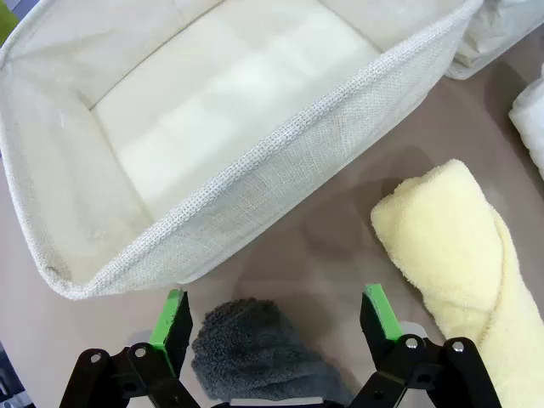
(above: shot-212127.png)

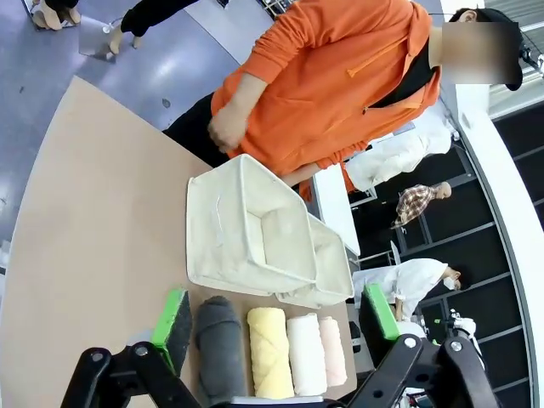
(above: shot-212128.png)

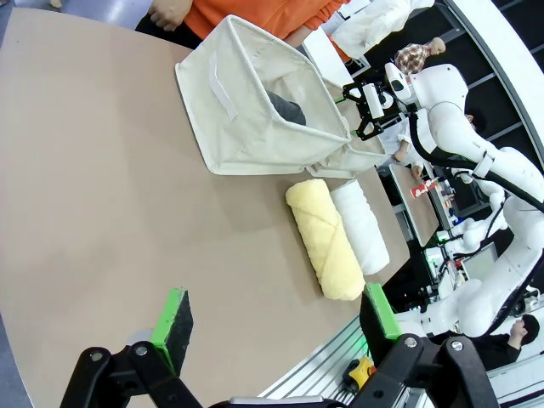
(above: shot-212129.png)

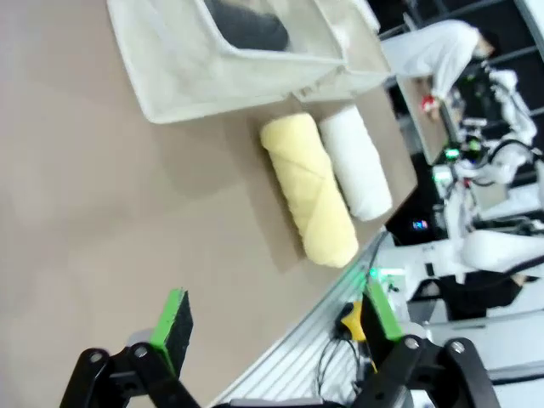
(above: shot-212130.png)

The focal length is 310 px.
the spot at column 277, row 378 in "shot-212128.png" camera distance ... 541 millimeters
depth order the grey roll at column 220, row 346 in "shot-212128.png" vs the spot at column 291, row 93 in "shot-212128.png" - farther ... the spot at column 291, row 93 in "shot-212128.png"
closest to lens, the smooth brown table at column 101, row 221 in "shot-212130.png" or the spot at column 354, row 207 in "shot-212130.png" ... the smooth brown table at column 101, row 221 in "shot-212130.png"
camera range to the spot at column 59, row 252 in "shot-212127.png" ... 135 millimeters
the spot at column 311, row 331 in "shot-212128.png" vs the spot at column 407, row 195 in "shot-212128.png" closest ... the spot at column 311, row 331 in "shot-212128.png"
